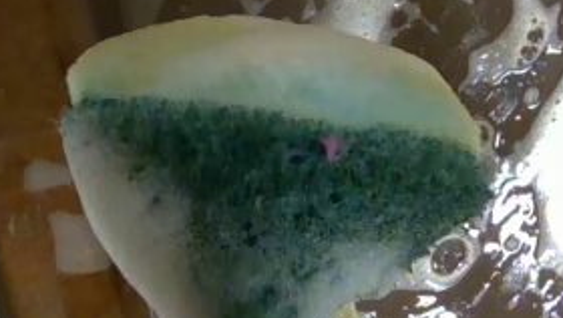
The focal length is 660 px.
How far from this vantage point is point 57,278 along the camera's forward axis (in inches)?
9.59

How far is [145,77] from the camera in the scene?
0.267 ft

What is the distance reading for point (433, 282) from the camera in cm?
28.6

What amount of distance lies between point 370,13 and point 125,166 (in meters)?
0.173

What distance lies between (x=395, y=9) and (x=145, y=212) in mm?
179

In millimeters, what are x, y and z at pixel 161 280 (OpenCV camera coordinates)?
(-14, 14, 80)

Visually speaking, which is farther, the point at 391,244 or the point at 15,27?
the point at 15,27

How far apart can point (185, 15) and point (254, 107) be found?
0.149m

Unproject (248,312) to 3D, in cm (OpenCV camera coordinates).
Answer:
(-0.4, 1.7, 7.7)

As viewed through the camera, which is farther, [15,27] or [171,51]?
[15,27]

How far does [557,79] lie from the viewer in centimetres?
26.6

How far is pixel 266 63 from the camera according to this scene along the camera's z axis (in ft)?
0.272

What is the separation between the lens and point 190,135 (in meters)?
0.077

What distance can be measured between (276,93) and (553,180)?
0.772 feet

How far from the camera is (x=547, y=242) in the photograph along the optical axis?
295mm

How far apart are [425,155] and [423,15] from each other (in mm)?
171

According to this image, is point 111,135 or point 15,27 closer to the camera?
point 111,135

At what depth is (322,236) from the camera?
78mm

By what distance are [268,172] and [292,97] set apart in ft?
0.033

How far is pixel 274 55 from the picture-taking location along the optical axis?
84mm

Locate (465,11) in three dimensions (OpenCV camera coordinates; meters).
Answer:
(0.069, -0.056, 0.244)
